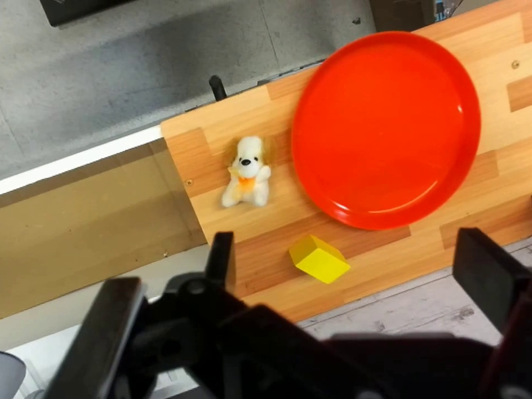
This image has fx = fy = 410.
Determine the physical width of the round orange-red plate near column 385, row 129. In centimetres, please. 16.9 centimetres
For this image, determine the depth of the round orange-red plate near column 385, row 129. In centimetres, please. 38.8 centimetres
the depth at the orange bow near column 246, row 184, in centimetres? 36.8 centimetres
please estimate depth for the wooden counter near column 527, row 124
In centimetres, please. 39.6 centimetres
